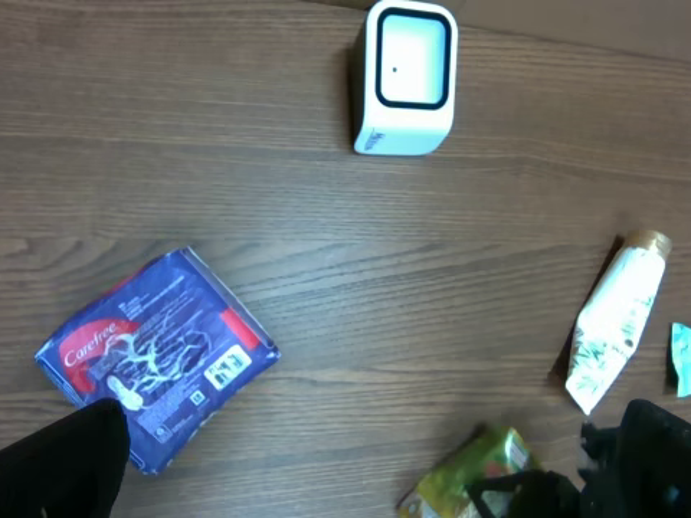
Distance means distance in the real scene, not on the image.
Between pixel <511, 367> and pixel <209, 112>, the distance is 39.8 cm.
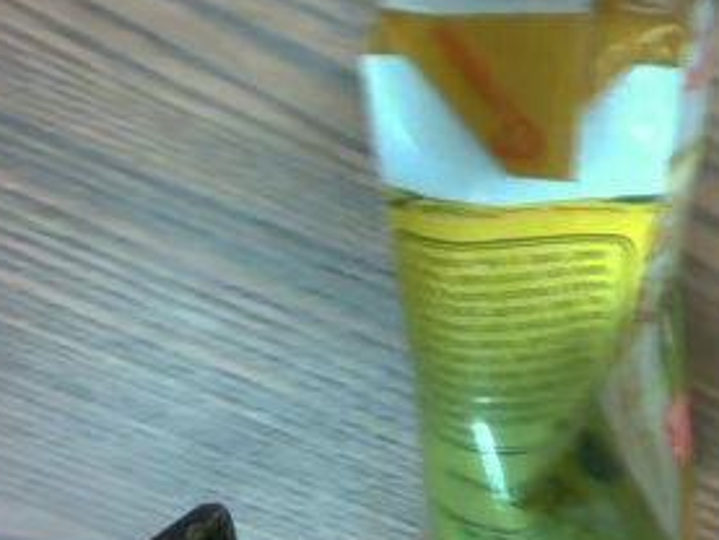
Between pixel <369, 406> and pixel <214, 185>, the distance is 5.7 cm.
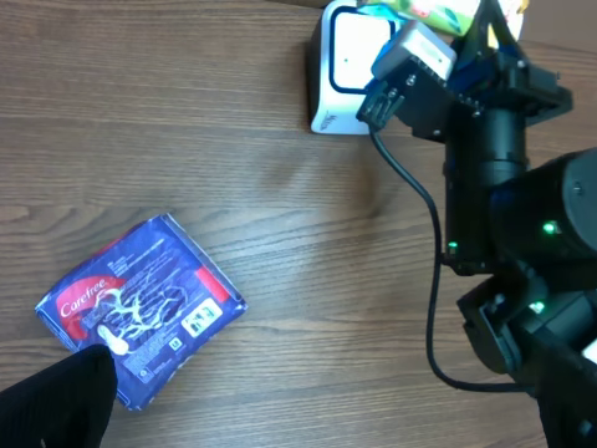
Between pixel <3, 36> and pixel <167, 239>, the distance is 26.9 cm.
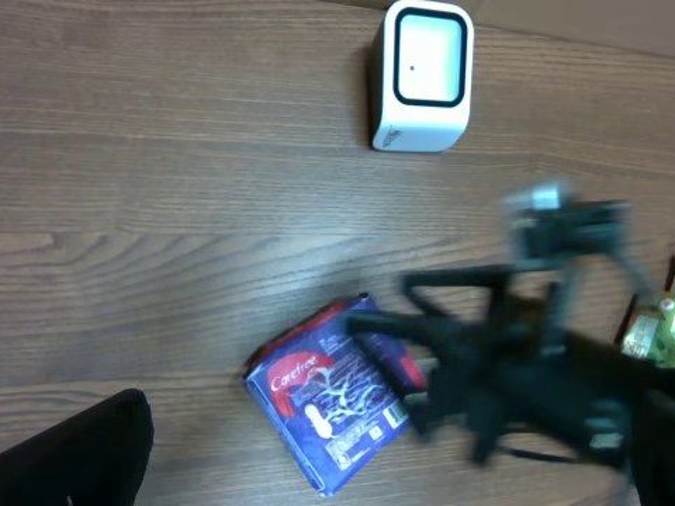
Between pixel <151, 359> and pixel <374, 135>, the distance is 28.9 cm.
